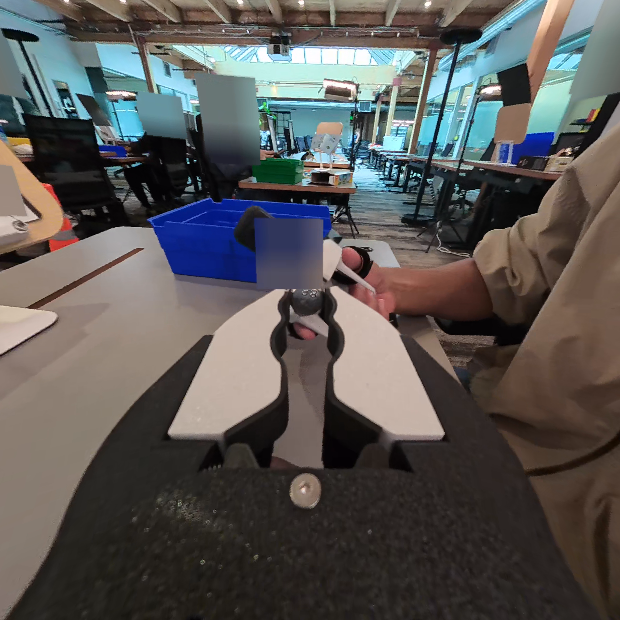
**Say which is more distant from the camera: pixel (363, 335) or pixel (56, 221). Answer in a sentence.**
Between pixel (363, 335) and pixel (56, 221), the object deeper in the scene is pixel (56, 221).

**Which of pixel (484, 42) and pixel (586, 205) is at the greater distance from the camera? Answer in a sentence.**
Of pixel (484, 42) and pixel (586, 205), the more remote from the camera is pixel (484, 42).

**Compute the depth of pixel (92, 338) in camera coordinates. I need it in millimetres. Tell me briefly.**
The z-distance from the camera to pixel (92, 338) is 332 mm.

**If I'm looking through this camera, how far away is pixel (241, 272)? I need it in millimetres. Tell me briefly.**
The image puts pixel (241, 272) at a depth of 466 mm.

